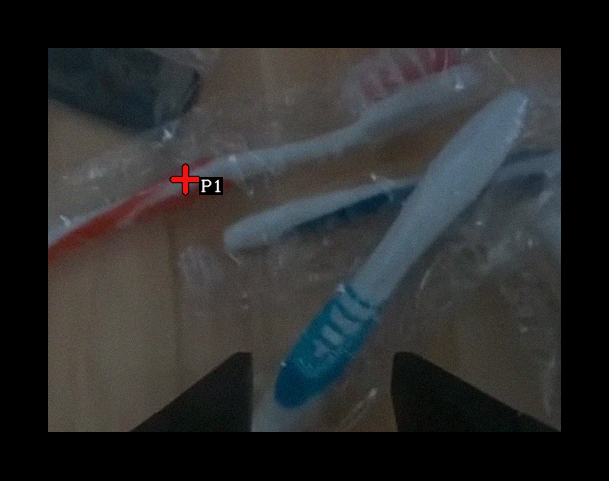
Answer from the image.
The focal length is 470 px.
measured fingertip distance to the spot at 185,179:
7 cm.
